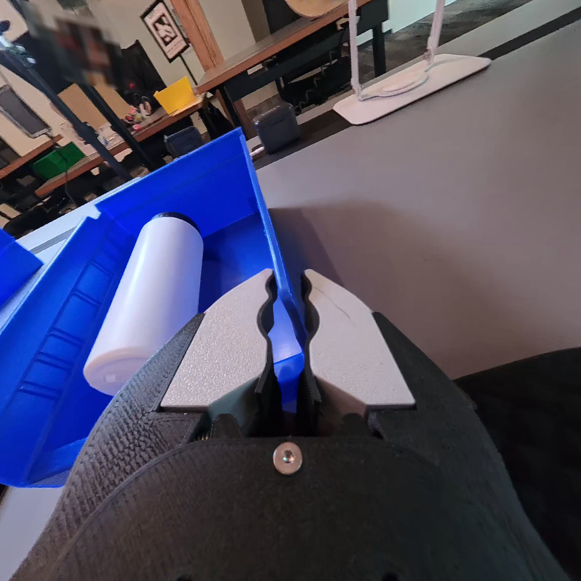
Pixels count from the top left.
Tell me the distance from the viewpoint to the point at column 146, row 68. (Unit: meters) It's about 1.979 m away.
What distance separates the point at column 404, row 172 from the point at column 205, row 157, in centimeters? approx 24.1 cm
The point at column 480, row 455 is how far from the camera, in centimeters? Depth: 5.3 cm.
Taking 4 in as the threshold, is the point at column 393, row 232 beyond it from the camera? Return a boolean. True
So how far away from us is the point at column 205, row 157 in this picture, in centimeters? It's 29.9 cm away.
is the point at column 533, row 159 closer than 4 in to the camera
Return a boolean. False
